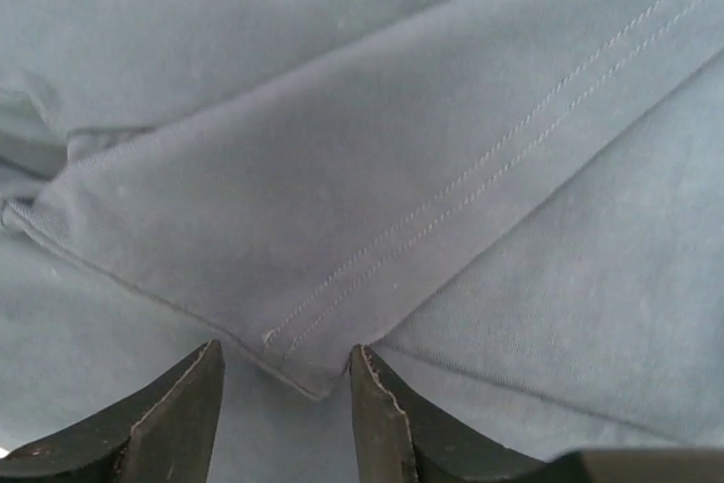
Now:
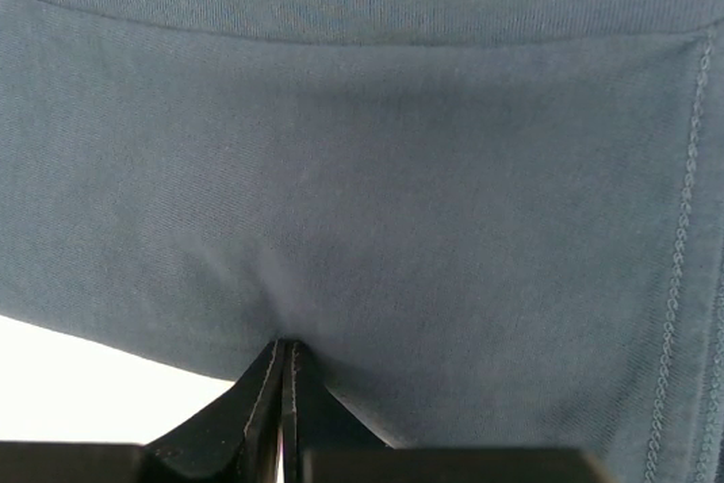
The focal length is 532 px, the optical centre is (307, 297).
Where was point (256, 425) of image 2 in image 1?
on the gripper
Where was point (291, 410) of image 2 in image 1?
on the gripper
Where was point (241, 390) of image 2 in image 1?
on the gripper
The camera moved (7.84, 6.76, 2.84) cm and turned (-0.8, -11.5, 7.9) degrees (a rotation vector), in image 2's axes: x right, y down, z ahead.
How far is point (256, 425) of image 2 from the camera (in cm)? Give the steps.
In image 1: it moves with the camera, so can't triangulate
Estimated depth ≈ 8.8 cm
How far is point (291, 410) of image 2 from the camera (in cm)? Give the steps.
In image 1: it moves with the camera, so can't triangulate
Estimated depth ≈ 9.5 cm
